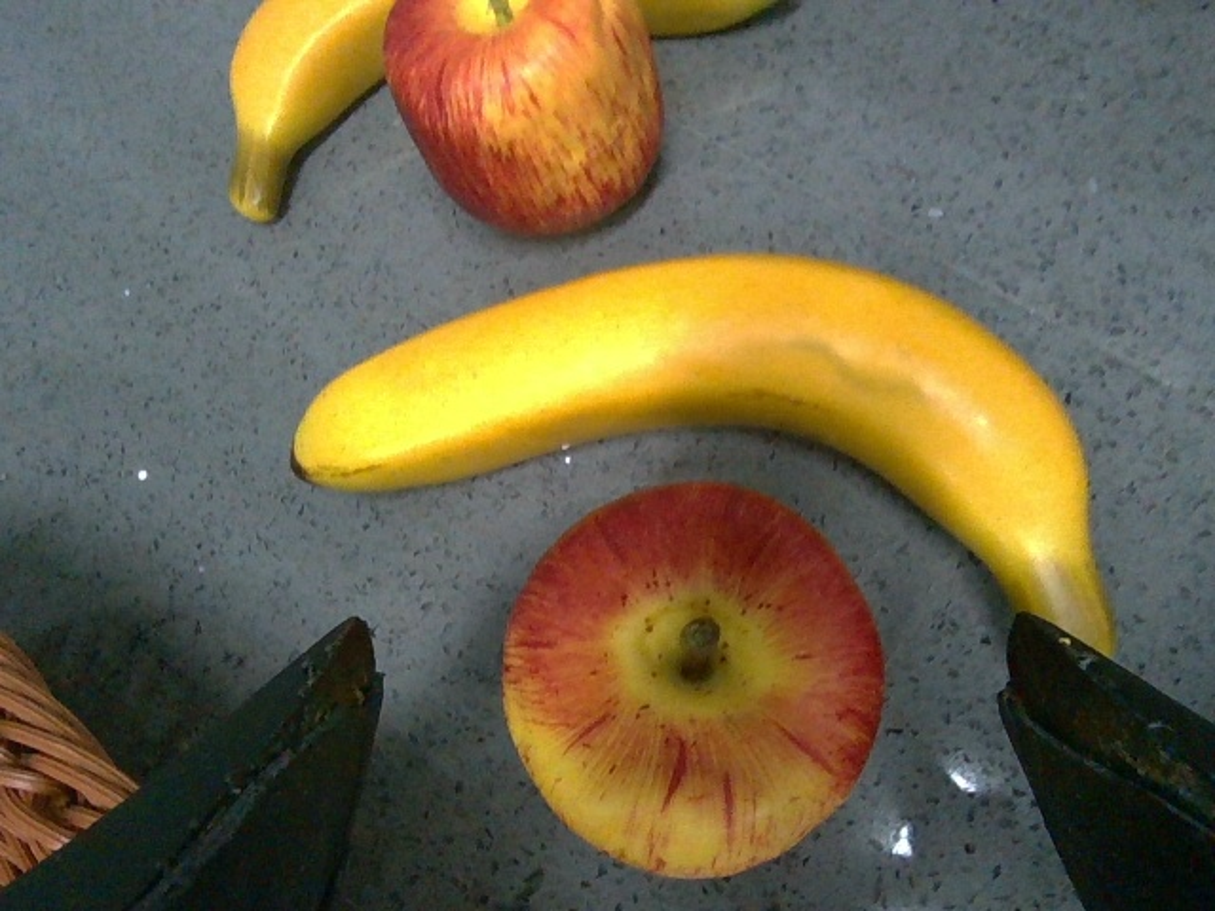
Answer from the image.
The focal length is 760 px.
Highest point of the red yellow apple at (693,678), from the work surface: 68 millimeters
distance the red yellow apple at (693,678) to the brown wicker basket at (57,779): 111 millimeters
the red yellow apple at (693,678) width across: 58 millimeters
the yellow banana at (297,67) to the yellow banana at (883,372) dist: 215 millimeters
